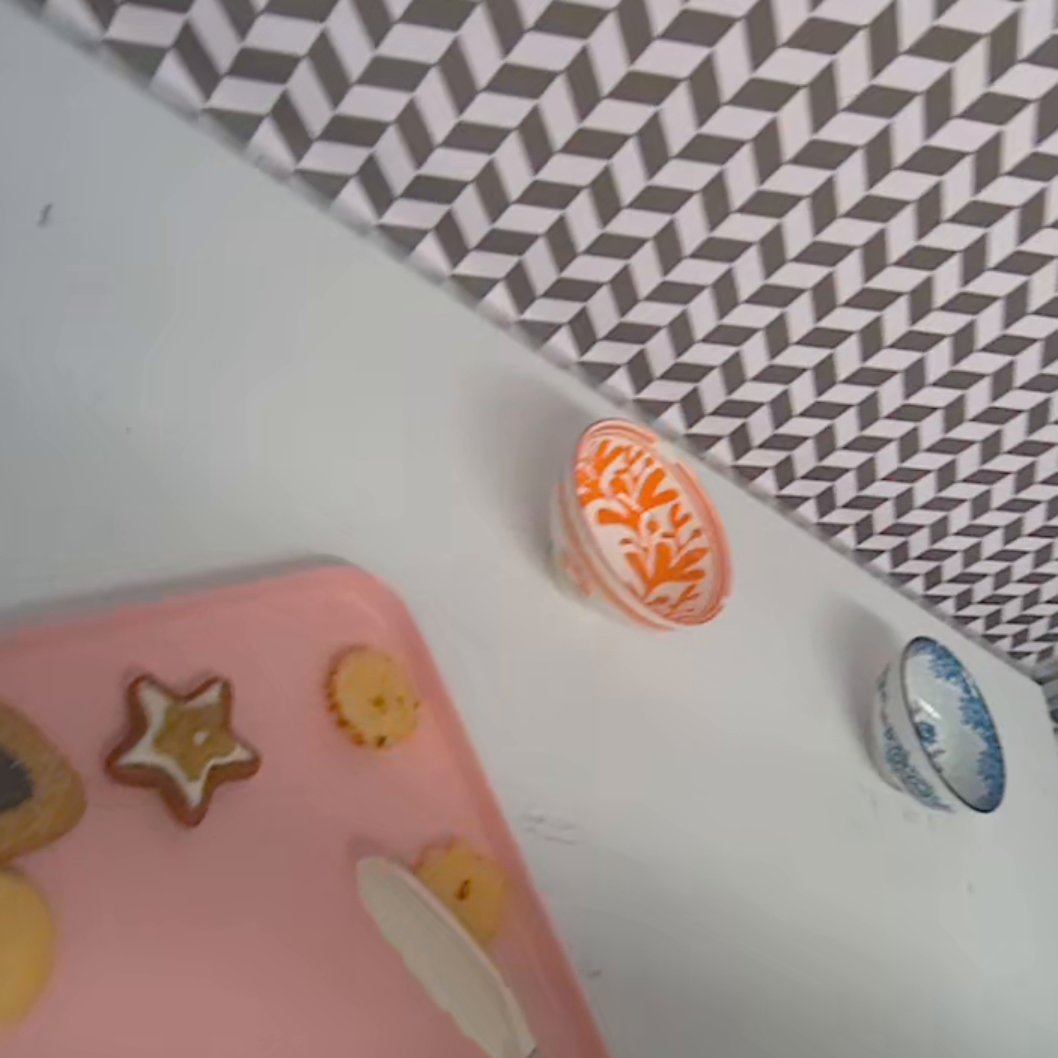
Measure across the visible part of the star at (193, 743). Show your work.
Real size: about 4.9 cm
Opposite edges: (129, 701), (246, 779)
Apparent size = sqrt((246 - 129)^2 + (779 - 701)^2) = 141 px
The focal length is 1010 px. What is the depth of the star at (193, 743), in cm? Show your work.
Distance from the camera = focal length * real size / apparent size = 1010 * 4.9 / 141 = 35.1 cm
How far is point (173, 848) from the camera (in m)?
0.355
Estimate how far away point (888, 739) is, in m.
0.698
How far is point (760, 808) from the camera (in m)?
0.604
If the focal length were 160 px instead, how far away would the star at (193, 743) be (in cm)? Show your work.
Distance from the camera = focal length * real size / apparent size = 160 * 4.9 / 141 = 5.6 cm
